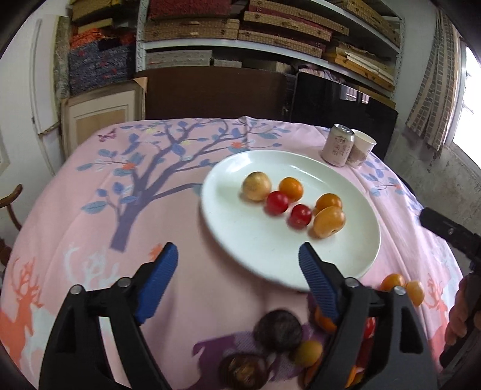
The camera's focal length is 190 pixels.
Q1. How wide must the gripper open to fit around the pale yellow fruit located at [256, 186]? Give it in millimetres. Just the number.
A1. 38

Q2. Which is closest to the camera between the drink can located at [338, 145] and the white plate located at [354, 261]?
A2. white plate

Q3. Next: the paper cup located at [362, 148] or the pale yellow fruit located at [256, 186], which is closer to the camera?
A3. pale yellow fruit

